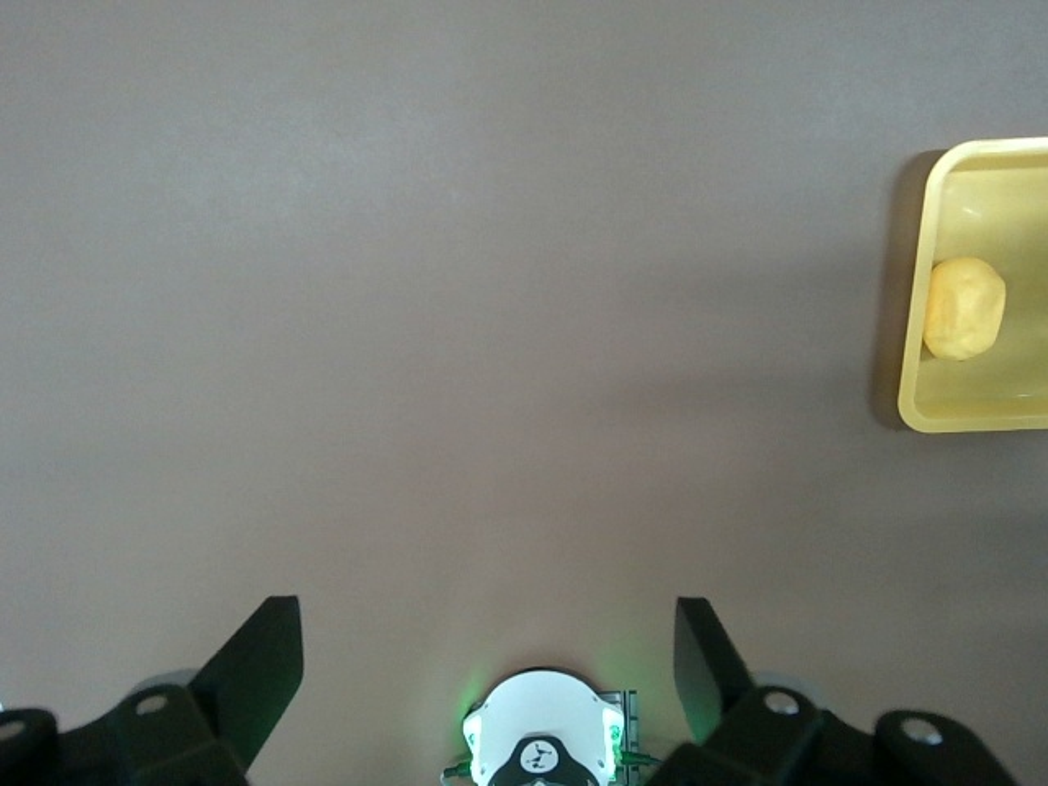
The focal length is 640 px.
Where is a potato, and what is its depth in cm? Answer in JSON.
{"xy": [965, 305], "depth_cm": 55.0}
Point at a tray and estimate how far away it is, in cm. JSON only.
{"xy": [917, 402], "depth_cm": 61.4}
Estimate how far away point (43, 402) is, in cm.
64.5
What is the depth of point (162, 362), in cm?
62.9
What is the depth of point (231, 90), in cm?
55.5
